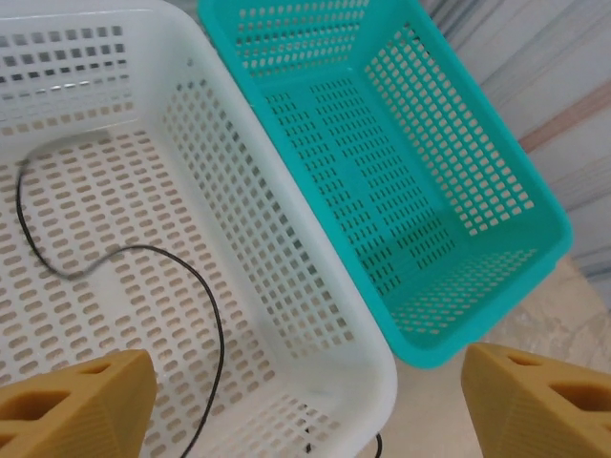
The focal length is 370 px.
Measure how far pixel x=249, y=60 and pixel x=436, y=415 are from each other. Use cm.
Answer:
40.1cm.
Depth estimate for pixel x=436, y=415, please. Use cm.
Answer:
35.7cm.
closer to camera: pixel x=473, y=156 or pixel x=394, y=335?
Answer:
Pixel x=394, y=335.
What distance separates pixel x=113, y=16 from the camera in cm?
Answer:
27.0cm.
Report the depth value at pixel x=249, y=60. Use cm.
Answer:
38.4cm.
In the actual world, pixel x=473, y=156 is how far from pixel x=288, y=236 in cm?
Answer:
26.3cm.
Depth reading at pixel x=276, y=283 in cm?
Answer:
29.5cm.
